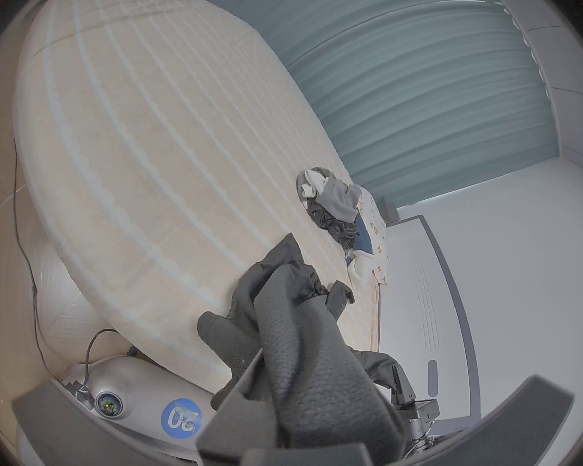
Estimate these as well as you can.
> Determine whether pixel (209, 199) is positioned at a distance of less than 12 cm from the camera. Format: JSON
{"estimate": false}
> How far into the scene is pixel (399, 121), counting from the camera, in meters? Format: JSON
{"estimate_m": 1.21}
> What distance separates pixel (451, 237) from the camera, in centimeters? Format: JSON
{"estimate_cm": 93}
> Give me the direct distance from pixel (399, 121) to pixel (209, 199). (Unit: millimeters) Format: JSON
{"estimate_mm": 1690}
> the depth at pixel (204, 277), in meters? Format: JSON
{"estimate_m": 0.22}
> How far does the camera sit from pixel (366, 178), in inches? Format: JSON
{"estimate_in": 64}
